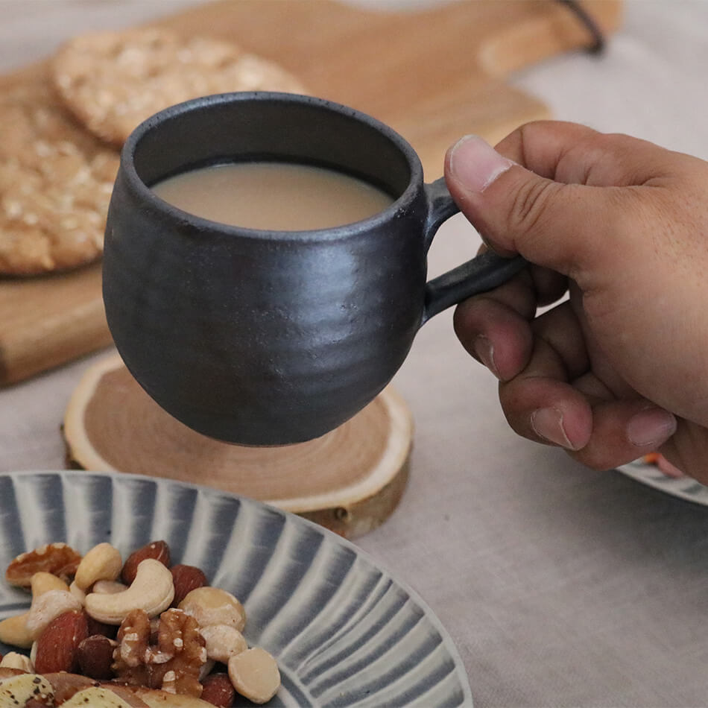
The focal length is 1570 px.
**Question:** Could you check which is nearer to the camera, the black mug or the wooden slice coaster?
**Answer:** black mug

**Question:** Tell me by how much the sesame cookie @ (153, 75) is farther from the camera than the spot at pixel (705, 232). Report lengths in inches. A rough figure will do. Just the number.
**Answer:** 10

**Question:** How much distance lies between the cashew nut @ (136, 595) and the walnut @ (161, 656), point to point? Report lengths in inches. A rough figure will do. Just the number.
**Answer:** 1

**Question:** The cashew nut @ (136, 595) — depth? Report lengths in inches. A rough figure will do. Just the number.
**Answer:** 16

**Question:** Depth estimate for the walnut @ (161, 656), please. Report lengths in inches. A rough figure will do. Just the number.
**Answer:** 16

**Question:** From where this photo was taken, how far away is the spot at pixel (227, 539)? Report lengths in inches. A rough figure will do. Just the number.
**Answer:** 17

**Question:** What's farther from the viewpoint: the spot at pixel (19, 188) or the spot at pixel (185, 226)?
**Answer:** spot at pixel (19, 188)

